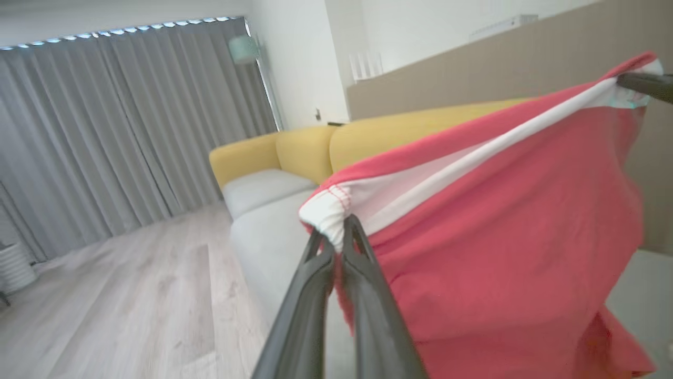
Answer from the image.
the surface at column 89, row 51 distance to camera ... 2.45 m
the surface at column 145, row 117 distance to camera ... 2.77 m
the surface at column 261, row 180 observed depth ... 2.08 m
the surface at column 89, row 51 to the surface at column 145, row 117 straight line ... 0.78 m
